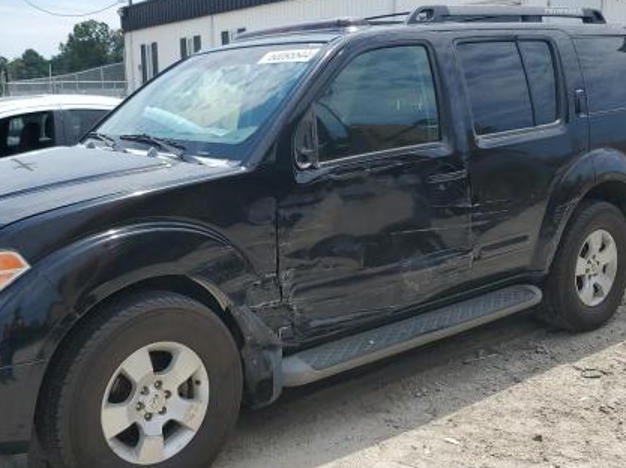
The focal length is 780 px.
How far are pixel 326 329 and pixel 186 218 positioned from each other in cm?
95

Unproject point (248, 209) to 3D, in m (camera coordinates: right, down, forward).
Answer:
(-0.28, -0.11, 3.42)

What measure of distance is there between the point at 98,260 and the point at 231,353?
739mm

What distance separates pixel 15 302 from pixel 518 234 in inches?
117

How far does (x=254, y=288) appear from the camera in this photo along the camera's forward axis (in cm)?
343

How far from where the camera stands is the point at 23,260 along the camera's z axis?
9.26 feet

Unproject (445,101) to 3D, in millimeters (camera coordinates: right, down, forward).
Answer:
(704, -709, 4264)

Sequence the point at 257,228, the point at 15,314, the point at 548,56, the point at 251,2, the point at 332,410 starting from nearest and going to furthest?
the point at 15,314
the point at 257,228
the point at 332,410
the point at 548,56
the point at 251,2

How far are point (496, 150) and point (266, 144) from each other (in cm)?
154

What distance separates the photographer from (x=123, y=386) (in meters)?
3.11

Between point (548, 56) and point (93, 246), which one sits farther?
point (548, 56)

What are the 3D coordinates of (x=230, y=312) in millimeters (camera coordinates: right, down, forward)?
(-360, 343, 3369)

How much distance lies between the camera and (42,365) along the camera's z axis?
2.81 m

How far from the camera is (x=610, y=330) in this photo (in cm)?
540

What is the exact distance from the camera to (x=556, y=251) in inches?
197

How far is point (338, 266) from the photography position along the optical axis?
147 inches

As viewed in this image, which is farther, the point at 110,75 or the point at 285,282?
the point at 110,75

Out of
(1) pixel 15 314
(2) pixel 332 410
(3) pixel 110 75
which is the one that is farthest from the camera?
(3) pixel 110 75

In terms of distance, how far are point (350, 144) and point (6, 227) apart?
1674 mm

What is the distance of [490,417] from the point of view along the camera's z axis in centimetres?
407

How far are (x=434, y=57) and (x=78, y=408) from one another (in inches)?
103

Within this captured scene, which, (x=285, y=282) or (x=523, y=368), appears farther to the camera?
(x=523, y=368)

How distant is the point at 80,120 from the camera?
6658 mm
